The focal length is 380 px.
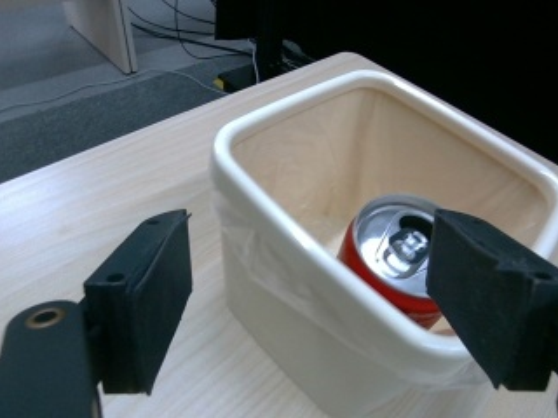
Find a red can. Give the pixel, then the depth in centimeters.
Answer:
(387,262), 15.5 centimeters

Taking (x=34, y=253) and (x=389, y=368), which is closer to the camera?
(x=389, y=368)

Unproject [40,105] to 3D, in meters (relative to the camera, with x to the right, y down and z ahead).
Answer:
(-0.895, -0.390, 1.422)

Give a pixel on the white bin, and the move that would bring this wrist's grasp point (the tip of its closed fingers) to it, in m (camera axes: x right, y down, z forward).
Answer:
[279,262], offset (-0.010, 0.017, 0.063)

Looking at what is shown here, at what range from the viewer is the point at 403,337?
14.0cm

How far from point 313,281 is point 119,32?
1665mm

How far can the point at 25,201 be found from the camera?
0.339 metres

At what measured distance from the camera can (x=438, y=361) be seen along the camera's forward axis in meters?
0.139

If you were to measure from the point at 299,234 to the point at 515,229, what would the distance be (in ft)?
0.529

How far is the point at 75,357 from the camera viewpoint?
5.5 cm

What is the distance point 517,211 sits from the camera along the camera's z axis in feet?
0.776

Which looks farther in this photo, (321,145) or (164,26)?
(164,26)

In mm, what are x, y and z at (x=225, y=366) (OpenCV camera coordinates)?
(-38, 112, 267)

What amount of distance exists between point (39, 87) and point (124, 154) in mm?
1409

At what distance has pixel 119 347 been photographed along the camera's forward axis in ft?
0.222

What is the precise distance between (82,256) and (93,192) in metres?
0.072

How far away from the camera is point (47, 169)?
0.368 metres

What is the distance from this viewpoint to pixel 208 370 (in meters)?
0.264

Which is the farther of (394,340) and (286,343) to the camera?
(286,343)
